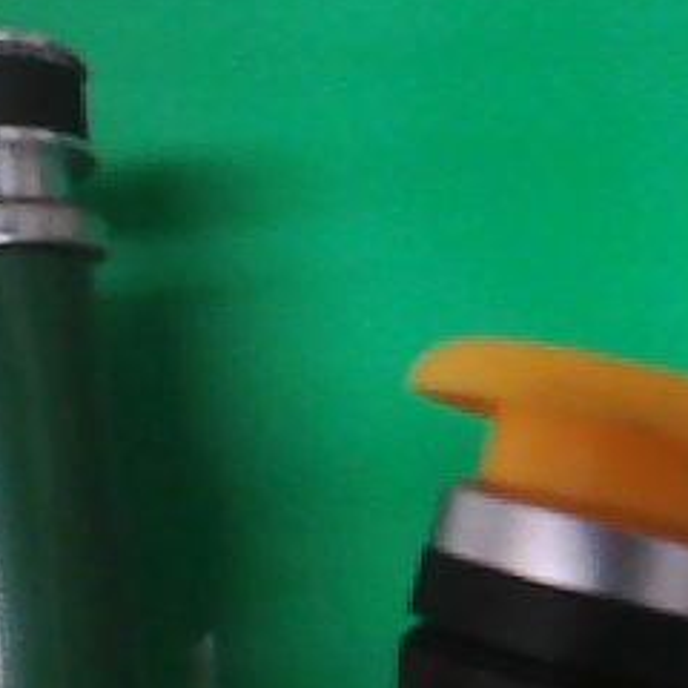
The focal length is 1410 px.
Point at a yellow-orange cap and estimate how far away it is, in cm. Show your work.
Location: (634, 445)
Opposite edges: (614, 525), (653, 367)
Apparent size = sqrt((653 - 614)^2 + (525 - 367)^2) = 163 px
Physical size ≈ 1.3 cm
Distance from the camera = focal length * physical size / apparent size = 1410 * 1.3 / 163 = 11.2 cm
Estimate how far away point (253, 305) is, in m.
0.250
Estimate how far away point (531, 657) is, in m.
0.108
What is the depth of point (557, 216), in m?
0.264
